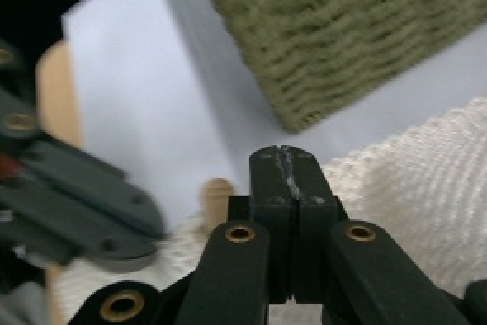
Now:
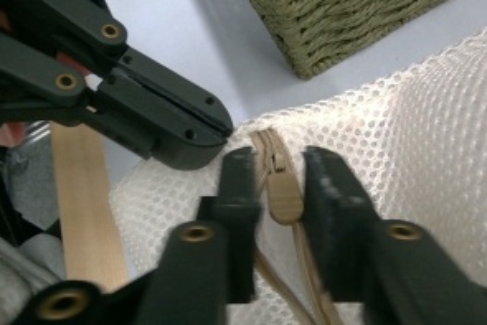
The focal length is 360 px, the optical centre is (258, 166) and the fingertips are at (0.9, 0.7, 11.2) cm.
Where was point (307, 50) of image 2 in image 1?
[292, 107]
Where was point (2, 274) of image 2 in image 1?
out of view
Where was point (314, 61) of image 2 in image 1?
[301, 117]
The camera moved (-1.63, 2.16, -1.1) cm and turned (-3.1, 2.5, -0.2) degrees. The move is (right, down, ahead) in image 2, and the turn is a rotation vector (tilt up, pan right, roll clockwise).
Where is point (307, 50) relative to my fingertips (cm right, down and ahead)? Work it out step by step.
In image 1: (292, 107)
Lens distortion: small
Without the rotation = (292, 107) rotated by (3.1, -2.5, 0.2) degrees = (277, 87)
Shift in y = 87 − 50 = 37 px
Pixels from centre = 87 − 166 = -79 px
Depth = (focal length × move down − pixels from centre × move ahead) / shift = (360 × 2.16 − (-79) × (-1.1)) / 37 = (777.6 − 86.9) / 37 = 690.7 / 37 = 18.7 cm
Right of the camera = (x − centre x) × depth / focal length = (307 − 258) × 18.7 / 360 = 2.5 cm
Down from the camera = (y − centre y) × depth / focal length = (50 − 166) × 18.7 / 360 = -6.0 cm
From the fingertips = (right, down, depth) − fingertips = (2.5, -6.0, 18.7) − (0.9, 0.7, 11.2) = (1.6, -6.7, 7.5) cm
Would the fingertips close on that exact spot? no
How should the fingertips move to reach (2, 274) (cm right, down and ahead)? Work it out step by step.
In image 1: out of view, so can't triangulate
Depth ≈ 23.0 cm
Right of the camera ≈ -16.6 cm
Down from the camera ≈ 7.0 cm
From the fingertips = (right, down, depth) − fingertips = (-16.6, 7.0, 23.0) − (0.9, 0.7, 11.2) = (-17.5, 6.3, 11.8) cm
Would the fingertips close on that exact spot? no
